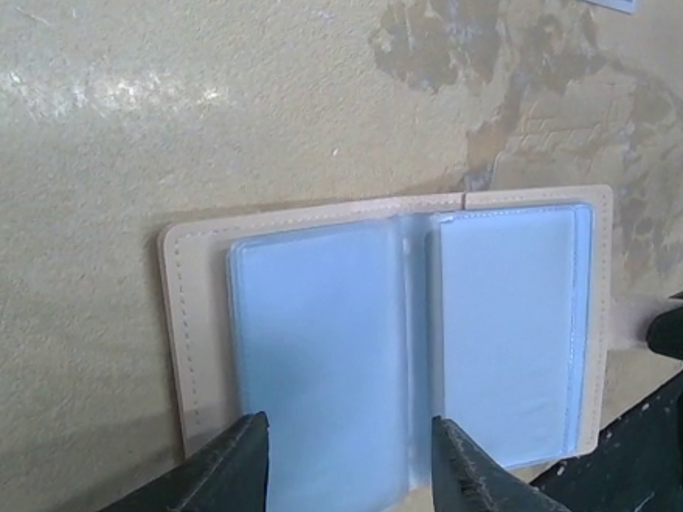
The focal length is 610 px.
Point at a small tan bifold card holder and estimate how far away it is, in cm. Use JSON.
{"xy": [359, 321], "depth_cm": 17.9}
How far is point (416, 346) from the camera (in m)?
0.198
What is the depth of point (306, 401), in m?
0.171
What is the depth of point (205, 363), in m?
0.155
